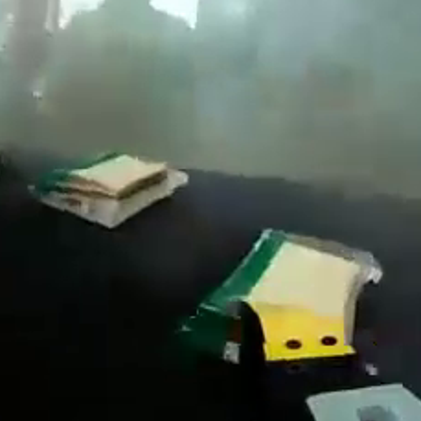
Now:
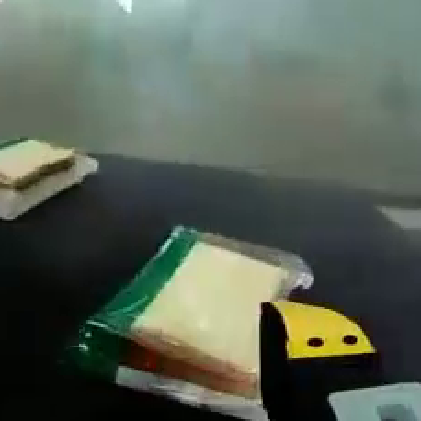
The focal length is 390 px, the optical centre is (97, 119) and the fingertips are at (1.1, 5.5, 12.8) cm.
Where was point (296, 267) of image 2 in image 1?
[368, 262]
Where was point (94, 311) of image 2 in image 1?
[194, 306]
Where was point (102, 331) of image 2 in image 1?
[212, 313]
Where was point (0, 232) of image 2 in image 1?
[102, 241]
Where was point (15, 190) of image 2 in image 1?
[118, 200]
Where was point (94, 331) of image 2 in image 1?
[204, 318]
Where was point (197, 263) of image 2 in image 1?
[286, 259]
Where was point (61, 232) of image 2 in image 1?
[154, 242]
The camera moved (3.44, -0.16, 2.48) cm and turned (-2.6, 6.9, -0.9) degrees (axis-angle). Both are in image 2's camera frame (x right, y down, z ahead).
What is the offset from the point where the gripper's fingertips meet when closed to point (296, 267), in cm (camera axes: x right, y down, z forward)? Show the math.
In image 1: (368, 262)
Lens distortion: too large to triangulate
Estimated depth ~ 21.7 cm
Right of the camera ~ 12.9 cm
Down from the camera ~ 9.6 cm
Offset = (right, down, depth) - fingertips = (12.9, 9.6, 21.7) - (1.1, 5.5, 12.8) = (11.8, 4.1, 8.9) cm
Between the fingers? no
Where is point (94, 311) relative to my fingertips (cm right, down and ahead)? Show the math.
In image 1: (194, 306)
Lens distortion: too large to triangulate
Estimated depth ~ 21.4 cm
Right of the camera ~ -0.2 cm
Down from the camera ~ 11.5 cm
Offset = (right, down, depth) - fingertips = (-0.2, 11.5, 21.4) - (1.1, 5.5, 12.8) = (-1.3, 6.0, 8.6) cm
Between the fingers? no
